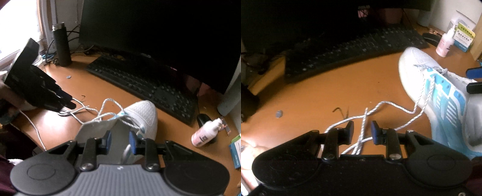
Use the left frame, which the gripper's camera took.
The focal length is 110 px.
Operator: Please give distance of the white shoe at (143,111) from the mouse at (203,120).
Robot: 21.6 centimeters.
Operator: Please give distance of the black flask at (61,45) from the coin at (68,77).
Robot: 15.4 centimeters.
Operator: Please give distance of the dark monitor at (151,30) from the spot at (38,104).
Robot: 32.0 centimeters.
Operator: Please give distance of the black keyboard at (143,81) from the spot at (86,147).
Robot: 33.0 centimeters.
